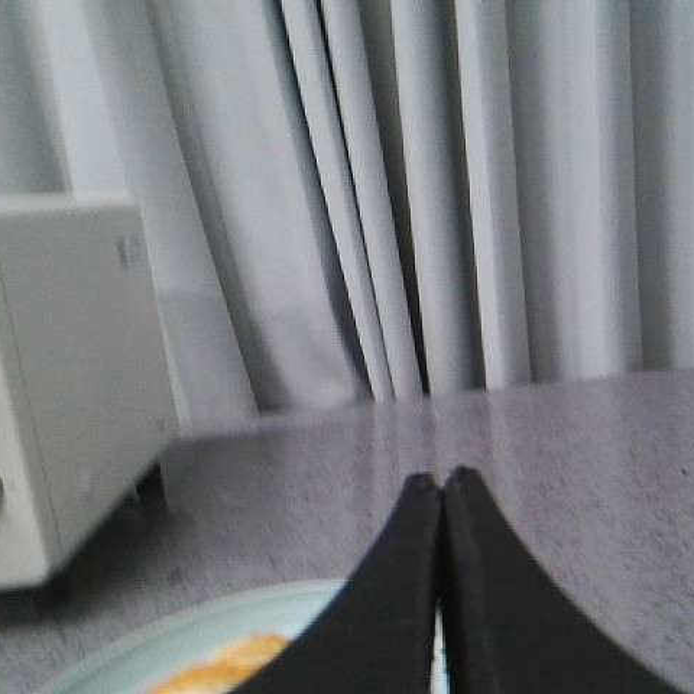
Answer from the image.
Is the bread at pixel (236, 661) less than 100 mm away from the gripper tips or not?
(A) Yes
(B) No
(B) No
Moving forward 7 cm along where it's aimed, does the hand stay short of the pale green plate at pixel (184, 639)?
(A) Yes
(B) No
(A) Yes
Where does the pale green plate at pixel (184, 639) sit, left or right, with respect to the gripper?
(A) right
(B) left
(B) left
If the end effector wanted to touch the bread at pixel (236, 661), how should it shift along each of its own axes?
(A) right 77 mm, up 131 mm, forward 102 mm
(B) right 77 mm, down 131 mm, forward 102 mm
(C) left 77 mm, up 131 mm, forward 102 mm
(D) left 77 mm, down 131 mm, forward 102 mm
(D) left 77 mm, down 131 mm, forward 102 mm
